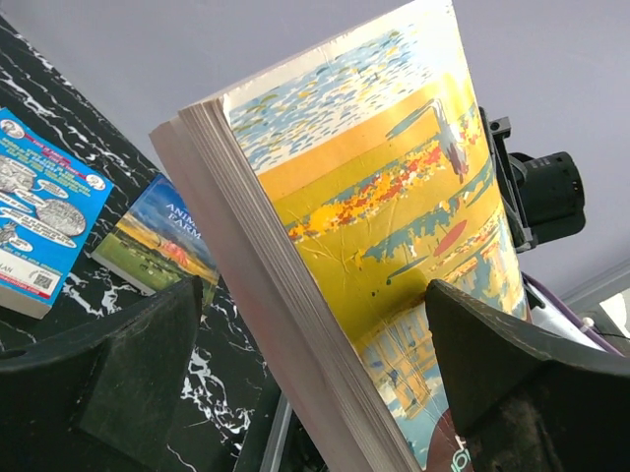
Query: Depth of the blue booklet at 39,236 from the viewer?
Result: 35.0 cm.
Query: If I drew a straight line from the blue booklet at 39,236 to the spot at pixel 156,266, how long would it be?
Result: 13.1 cm.
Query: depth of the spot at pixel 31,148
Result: 40.3 cm.
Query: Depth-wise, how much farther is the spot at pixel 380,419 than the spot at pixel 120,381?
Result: 4.9 cm.
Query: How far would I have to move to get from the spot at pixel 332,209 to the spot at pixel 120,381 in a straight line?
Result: 7.6 cm.
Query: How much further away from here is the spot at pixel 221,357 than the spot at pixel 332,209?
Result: 33.9 cm.
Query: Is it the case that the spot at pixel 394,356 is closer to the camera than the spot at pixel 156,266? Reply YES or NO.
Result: YES.
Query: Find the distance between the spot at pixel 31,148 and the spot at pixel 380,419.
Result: 45.0 cm.
